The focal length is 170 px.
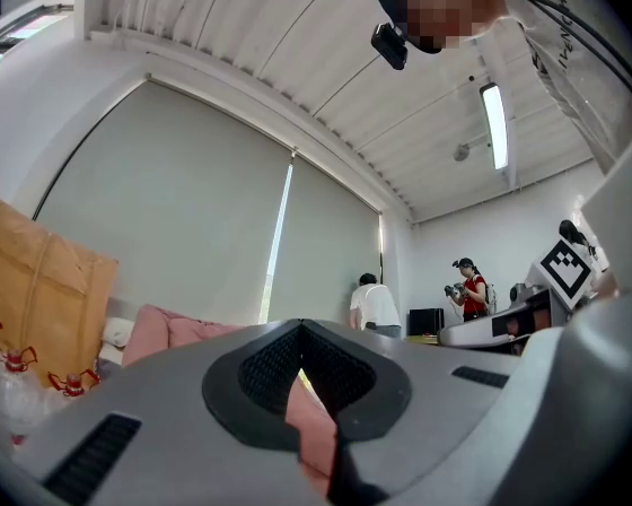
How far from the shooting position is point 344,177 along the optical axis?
6.617ft

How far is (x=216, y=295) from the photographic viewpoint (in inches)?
37.11

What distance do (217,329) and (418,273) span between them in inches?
124.88

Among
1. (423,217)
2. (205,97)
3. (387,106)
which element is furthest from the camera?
(423,217)

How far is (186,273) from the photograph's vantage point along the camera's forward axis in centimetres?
84.3

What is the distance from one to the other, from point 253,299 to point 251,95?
180.0cm

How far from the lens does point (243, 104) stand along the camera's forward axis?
1.137m

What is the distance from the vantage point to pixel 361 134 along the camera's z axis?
1.719 meters

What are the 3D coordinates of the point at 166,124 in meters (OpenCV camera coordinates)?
(-1.121, -0.962, 0.787)

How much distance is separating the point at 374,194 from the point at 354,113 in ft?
3.753

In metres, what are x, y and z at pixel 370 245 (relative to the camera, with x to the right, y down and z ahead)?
(0.757, -0.095, 2.309)

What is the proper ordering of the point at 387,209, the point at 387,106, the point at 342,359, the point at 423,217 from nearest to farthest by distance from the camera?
the point at 342,359 < the point at 387,106 < the point at 387,209 < the point at 423,217

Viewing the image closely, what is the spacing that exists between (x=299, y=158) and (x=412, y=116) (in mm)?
1346

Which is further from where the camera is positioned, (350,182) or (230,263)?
(350,182)

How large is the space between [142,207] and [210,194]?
453mm

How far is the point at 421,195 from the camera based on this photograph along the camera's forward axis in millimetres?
2655

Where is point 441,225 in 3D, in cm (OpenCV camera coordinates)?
(234.8, -47.1, 278.4)

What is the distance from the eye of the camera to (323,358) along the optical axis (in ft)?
0.273

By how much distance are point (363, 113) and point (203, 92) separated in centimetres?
160.8

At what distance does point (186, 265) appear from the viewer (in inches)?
33.42

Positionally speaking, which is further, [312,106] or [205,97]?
[312,106]

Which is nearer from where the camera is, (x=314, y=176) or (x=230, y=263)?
(x=230, y=263)

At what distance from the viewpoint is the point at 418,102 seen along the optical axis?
4.003ft
